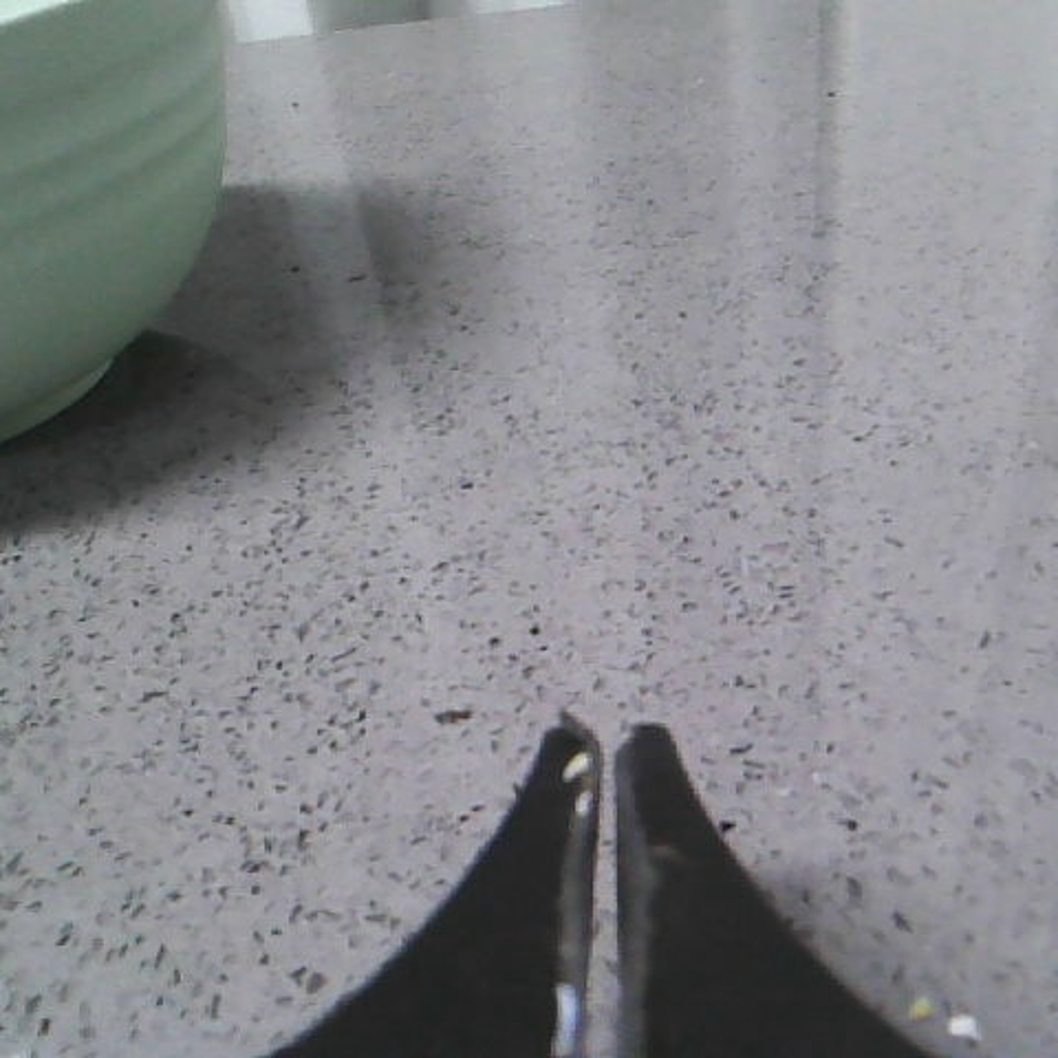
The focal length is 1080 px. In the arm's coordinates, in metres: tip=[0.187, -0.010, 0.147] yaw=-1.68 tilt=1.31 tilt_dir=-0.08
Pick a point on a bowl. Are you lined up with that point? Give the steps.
Bowl: at (27, 199)
Going straight down, the gripper lands at: (654, 984)
Offset right in the image ≈ -0.102 m
Offset up in the image ≈ 0.125 m
Image right, in the arm's axes = (cos(yaw), sin(yaw)) = (cos(-1.68), sin(-1.68)) = (-0.109, -0.994)
Image up, in the arm's axes = (-sin(yaw), cos(yaw)) = (0.994, -0.109)
Move = offset right × image right + offset up × image up = -0.102 × (-0.109, -0.994) + 0.125 × (0.994, -0.109) = (0.135, 0.088) m
Goal = tip + move = (0.187, -0.010) + (0.135, 0.088) = (0.322, 0.078) m
Length of the move = √(0.135² + 0.088²) = 0.161 m
Lined up (within 0.02 m)? 0.161 ≥ 0.02, so no
